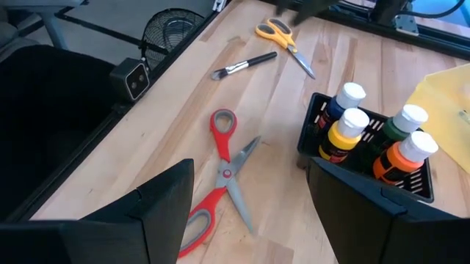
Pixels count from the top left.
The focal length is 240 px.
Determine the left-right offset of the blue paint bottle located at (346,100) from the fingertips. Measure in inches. Right: 4.8 in
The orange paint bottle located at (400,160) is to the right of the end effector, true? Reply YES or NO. YES
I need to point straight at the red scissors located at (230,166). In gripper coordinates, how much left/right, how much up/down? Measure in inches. Left: 0.5 in, then down: 3.8 in
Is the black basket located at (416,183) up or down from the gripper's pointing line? Down
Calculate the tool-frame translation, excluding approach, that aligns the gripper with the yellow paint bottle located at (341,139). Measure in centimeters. Right: 10.7 cm, then down: 4.4 cm
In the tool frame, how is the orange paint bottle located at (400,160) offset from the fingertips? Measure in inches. Right: 6.7 in, then down: 2.5 in, then forward: 5.2 in
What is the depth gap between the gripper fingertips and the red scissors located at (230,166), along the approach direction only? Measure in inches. 7.0 in
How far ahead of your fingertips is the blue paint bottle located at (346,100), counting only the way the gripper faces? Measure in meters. 0.177 m
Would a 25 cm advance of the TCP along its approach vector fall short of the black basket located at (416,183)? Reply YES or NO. NO
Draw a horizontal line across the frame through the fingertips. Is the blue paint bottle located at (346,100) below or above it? Above
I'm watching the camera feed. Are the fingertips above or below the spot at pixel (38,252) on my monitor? Above
